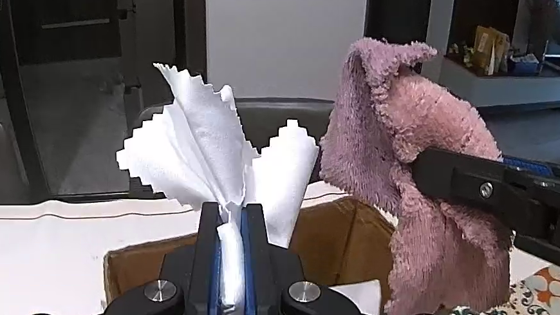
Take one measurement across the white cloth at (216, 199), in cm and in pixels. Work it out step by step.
Real size: about 6.7 cm
Endpoints: (116, 156), (291, 231)
Apparent size = sqrt((291 - 116)^2 + (231 - 156)^2) = 190 px
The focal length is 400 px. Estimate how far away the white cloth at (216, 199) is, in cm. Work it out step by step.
Depth = focal length * real size / apparent size = 400 * 6.7 / 190 = 14.1 cm
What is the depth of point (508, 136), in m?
2.144
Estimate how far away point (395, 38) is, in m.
3.052
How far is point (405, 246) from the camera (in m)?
0.134
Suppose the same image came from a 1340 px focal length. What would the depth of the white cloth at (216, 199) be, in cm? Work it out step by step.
Depth = focal length * real size / apparent size = 1340 * 6.7 / 190 = 47.3 cm
